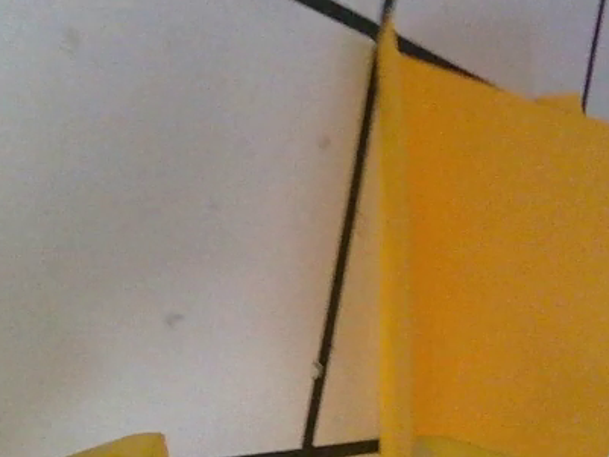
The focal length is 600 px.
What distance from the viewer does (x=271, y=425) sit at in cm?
13.3

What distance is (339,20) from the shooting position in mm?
132

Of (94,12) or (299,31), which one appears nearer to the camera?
(94,12)

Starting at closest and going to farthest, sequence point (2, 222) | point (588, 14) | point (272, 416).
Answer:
point (2, 222) → point (272, 416) → point (588, 14)

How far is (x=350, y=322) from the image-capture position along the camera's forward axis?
0.14 meters

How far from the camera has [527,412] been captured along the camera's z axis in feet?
0.57

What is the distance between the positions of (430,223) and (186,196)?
6.9cm

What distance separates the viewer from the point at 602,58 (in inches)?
8.32

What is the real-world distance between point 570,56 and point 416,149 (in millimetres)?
83

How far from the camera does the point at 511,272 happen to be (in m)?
0.17

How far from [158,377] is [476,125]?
102 mm

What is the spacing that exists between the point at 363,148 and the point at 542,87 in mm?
80

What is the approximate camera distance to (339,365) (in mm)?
144

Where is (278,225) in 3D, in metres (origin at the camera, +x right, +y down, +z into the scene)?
(-0.006, -0.001, 0.128)

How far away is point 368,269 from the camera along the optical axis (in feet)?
0.48

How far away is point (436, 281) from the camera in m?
0.16

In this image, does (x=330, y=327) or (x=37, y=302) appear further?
(x=330, y=327)

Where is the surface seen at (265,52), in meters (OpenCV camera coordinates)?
(-0.008, -0.035, 0.120)

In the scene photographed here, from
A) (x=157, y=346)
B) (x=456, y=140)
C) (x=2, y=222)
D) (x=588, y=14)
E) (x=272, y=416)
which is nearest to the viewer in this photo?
(x=2, y=222)

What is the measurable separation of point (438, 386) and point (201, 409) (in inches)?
2.74

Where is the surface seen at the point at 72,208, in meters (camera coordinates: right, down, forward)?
(-0.039, -0.003, 0.099)
